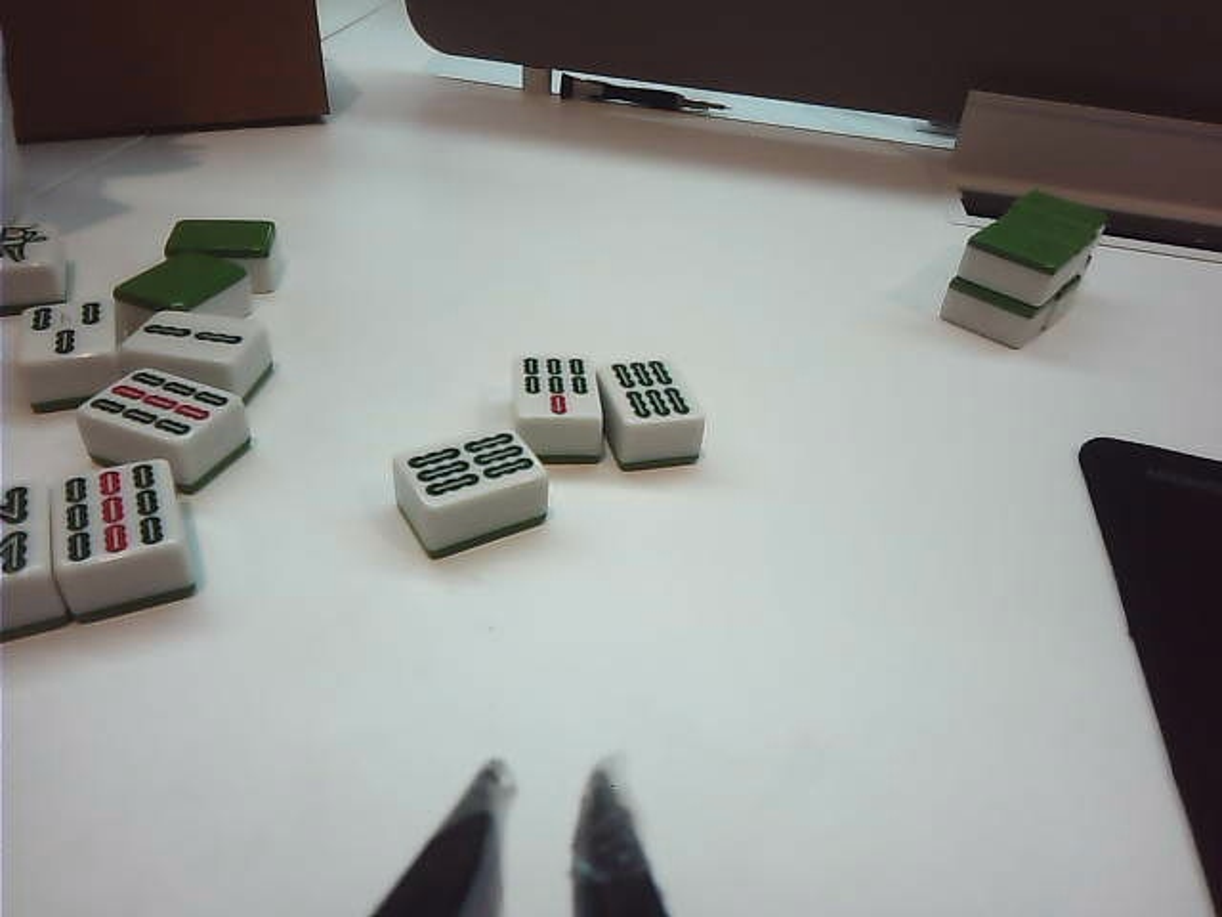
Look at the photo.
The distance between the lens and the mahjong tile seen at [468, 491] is twenty-nine centimetres.
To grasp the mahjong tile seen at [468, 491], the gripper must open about five centimetres.
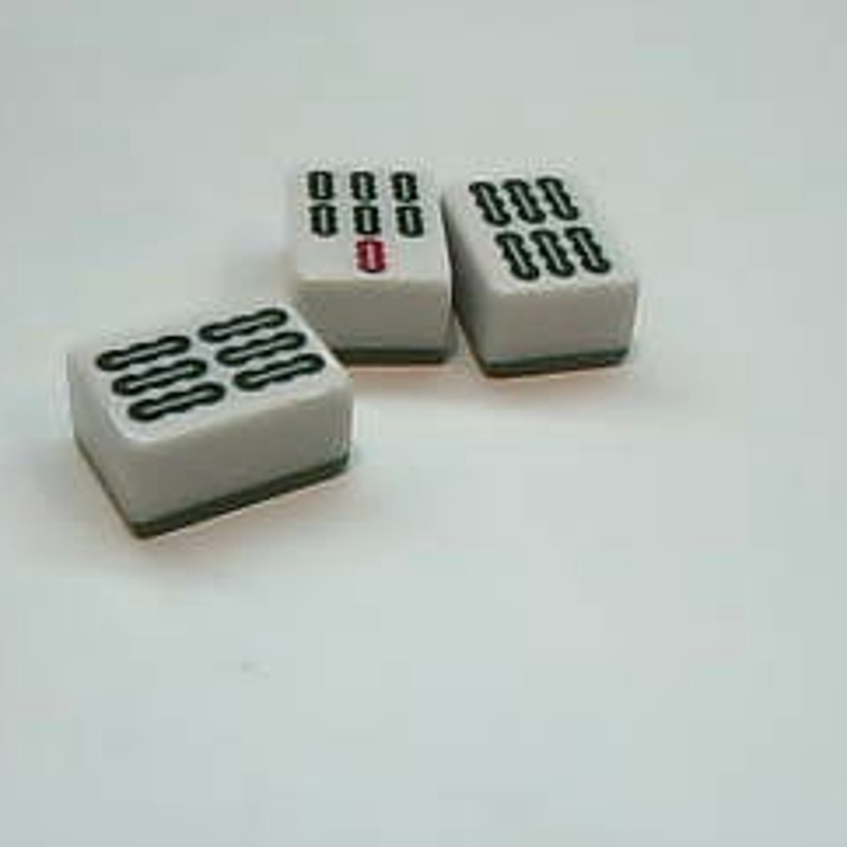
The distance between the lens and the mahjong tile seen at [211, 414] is twenty-nine centimetres.
